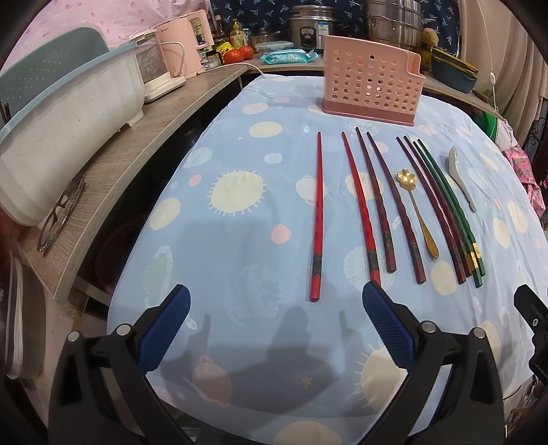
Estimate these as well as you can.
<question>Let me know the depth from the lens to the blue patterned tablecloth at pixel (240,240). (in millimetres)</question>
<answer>196 mm</answer>
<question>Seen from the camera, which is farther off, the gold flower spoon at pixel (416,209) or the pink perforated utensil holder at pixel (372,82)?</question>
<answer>The pink perforated utensil holder</answer>
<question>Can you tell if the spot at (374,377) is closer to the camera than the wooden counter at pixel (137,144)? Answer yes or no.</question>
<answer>Yes</answer>
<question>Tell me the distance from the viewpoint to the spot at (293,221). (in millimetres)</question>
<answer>203 mm</answer>
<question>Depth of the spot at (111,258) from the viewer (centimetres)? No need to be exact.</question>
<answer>40 cm</answer>
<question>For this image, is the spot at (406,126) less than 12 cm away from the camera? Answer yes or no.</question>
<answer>No</answer>
